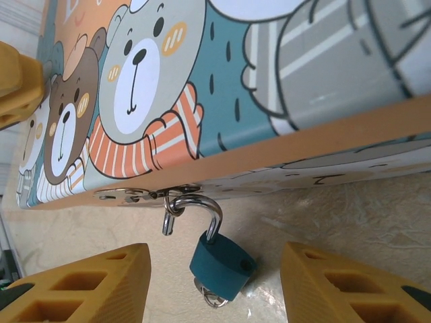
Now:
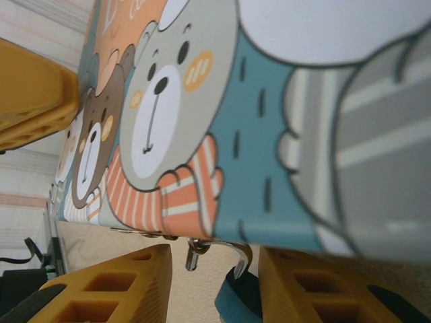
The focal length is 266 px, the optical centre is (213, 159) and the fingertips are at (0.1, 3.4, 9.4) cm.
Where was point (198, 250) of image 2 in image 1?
[174, 213]
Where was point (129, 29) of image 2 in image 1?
[97, 14]
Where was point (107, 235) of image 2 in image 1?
[72, 235]
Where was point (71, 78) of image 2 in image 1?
[33, 63]
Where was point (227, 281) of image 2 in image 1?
[200, 242]
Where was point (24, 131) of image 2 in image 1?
out of view
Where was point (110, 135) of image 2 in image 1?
[88, 110]
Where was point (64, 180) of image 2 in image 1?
[32, 167]
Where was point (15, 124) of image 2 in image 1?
out of view
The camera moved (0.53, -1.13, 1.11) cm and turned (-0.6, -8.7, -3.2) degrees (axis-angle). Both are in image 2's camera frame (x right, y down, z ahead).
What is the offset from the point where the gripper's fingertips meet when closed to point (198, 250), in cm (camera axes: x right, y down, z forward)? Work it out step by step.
In image 1: (174, 213)
Lens distortion: small
Without the rotation = (174, 213) rotated by (0.6, 8.7, 3.2) degrees = (212, 208)
Shift in y = 208 - 250 = -42 px
Pixels from centre = 208 - 159 = 49 px
Depth = (focal length · move down - pixels from centre · move ahead) / shift = (266 · (-1.13) - 49 · 1.11) / (-42) = (-300.58 - 54.39) / (-42) = -354.97 / (-42) = 8.5 cm
Right of the camera = (x - centre x) · depth / focal length = (198 - 213) · 8.5 / 266 = -0.5 cm
Down from the camera = (y - centre y) · depth / focal length = (250 - 159) · 8.5 / 266 = 2.9 cm
From the fingertips = (right, down, depth) - fingertips = (-0.5, 2.9, 8.5) - (0.1, 3.4, 9.4) = (-0.6, -0.5, -0.9) cm
Between the fingers? yes
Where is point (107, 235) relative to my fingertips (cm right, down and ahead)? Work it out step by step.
In image 1: (72, 235)
Lens distortion: small
Without the rotation = (72, 235) rotated by (0.6, 8.7, 3.2) degrees = (117, 221)
Shift in y = 221 - 235 = -14 px
Pixels from centre = 221 - 159 = 62 px
Depth = (focal length · move down - pixels from centre · move ahead) / shift = (266 · (-1.13) - 62 · 1.11) / (-14) = (-300.58 - 68.82) / (-14) = -369.4 / (-14) = 26.4 cm
Right of the camera = (x - centre x) · depth / focal length = (107 - 213) · 26.4 / 266 = -10.5 cm
Down from the camera = (y - centre y) · depth / focal length = (235 - 159) · 26.4 / 266 = 7.5 cm
From the fingertips = (right, down, depth) - fingertips = (-10.5, 7.5, 26.4) - (0.1, 3.4, 9.4) = (-10.6, 4.1, 17.0) cm
Between the fingers? no
